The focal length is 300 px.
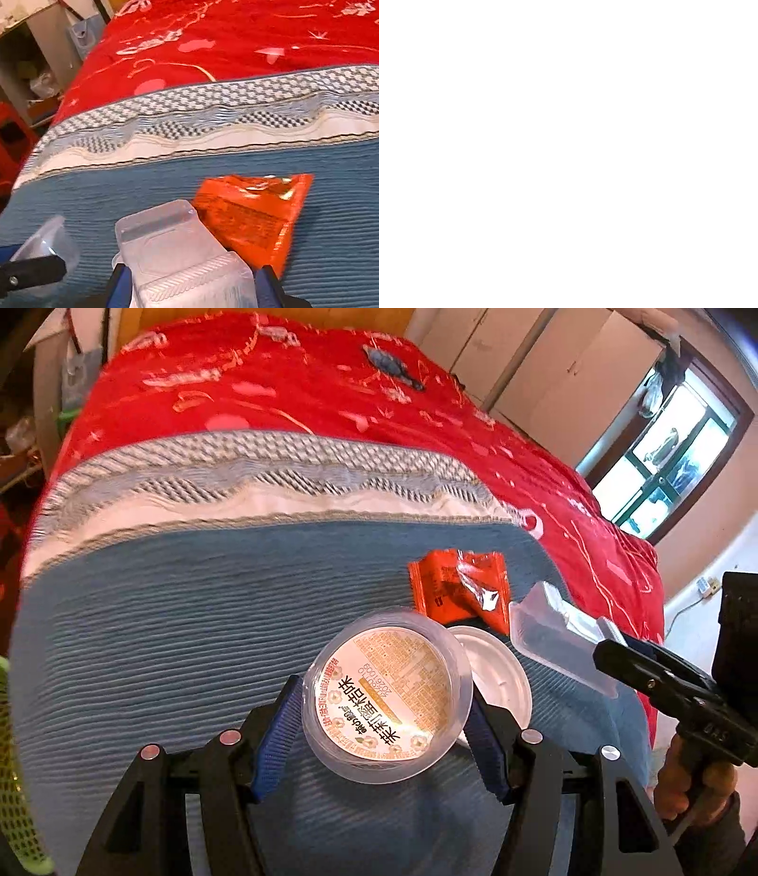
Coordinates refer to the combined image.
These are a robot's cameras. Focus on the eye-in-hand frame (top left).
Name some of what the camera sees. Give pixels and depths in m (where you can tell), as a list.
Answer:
- red bedspread [337,27]: 0.542 m
- clear rectangular plastic tray [186,295]

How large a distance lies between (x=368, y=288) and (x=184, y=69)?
1.515 feet

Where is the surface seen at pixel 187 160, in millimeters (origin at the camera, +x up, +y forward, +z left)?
(-7, 332, 2)

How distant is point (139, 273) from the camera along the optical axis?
0.130 m

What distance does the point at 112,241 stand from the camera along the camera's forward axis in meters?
0.269

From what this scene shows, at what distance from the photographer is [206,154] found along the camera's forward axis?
1.092ft

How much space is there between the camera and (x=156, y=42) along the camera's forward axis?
77.1 centimetres

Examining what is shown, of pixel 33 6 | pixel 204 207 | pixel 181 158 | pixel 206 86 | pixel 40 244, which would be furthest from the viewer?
pixel 33 6

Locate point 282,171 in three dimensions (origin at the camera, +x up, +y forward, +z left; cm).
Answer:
(-1.5, 27.8, -8.9)

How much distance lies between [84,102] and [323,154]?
0.487 meters

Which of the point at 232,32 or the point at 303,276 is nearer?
the point at 303,276

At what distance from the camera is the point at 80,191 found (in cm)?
34.5

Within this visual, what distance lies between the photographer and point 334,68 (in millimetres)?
402

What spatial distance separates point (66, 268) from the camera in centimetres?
17.6

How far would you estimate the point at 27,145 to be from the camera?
139.8 centimetres

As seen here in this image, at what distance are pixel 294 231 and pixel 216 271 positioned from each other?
124mm

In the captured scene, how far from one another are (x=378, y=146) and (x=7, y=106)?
153.3cm
